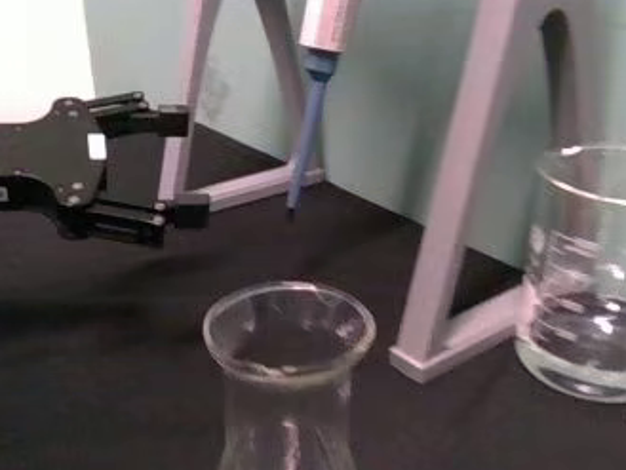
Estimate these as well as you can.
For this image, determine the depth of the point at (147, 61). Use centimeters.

The depth is 94.1 cm.

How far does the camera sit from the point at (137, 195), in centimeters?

68.4 cm from the camera.

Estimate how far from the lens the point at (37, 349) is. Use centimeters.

About 44.2 cm.

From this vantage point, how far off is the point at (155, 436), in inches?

14.6 in.

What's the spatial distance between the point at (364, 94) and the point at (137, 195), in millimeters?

Roughly 223 mm in a straight line.

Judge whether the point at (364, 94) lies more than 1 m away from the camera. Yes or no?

No.

